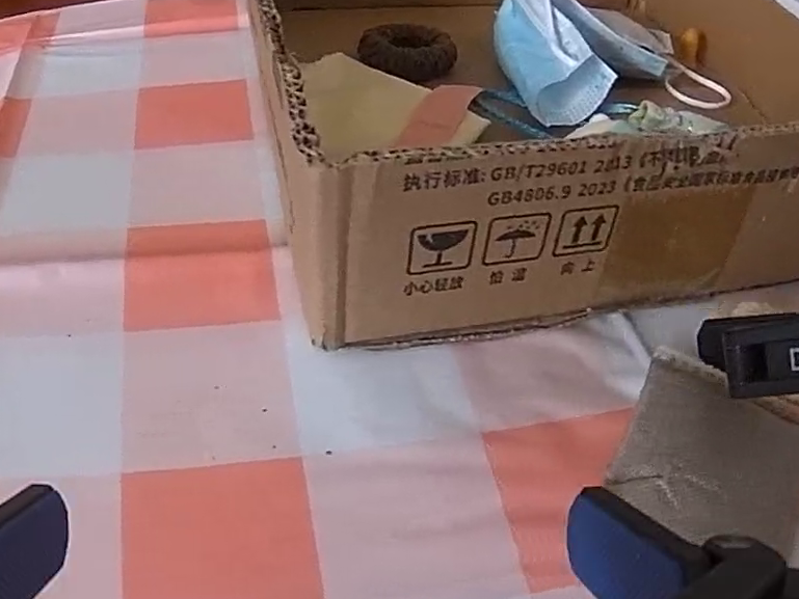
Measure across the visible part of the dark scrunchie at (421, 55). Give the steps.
Real size ≈ 4.4 cm
Opposite edges: (362, 35), (453, 65)
Apparent size = √((453 − 362)² + (65 − 35)²) = 96 px
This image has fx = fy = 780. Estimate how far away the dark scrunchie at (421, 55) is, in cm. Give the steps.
Distance = focal length × real size ÷ apparent size = 780 × 4.4 ÷ 96 = 35.8 cm
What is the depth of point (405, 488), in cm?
21.7
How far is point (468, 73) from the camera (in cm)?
35.6
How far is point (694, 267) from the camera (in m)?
0.250
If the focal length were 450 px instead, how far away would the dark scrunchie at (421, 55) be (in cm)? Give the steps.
Distance = focal length × real size ÷ apparent size = 450 × 4.4 ÷ 96 = 20.6 cm
